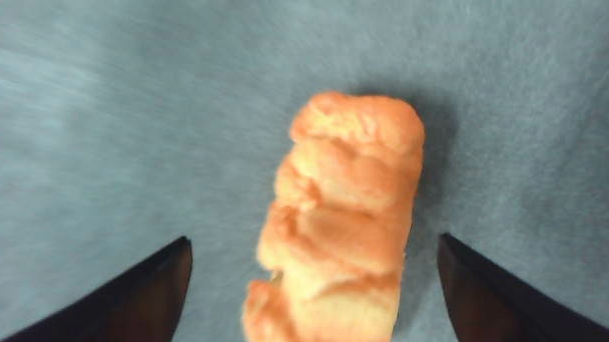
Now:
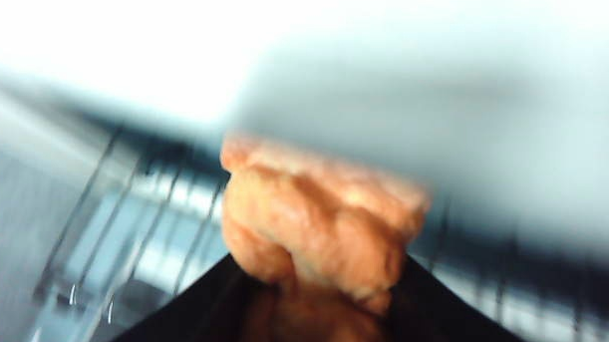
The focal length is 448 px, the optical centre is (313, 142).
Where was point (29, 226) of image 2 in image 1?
out of view
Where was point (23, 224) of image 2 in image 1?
out of view
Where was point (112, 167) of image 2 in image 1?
out of view
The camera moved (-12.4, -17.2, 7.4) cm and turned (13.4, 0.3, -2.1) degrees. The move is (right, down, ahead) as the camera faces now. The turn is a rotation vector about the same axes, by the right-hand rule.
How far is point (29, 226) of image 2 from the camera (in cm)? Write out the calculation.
Match in image 1: out of view, so can't triangulate
Depth by eye ~ 31.4 cm
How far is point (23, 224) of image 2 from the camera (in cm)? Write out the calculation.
Match in image 1: out of view, so can't triangulate
Depth by eye ~ 31.7 cm
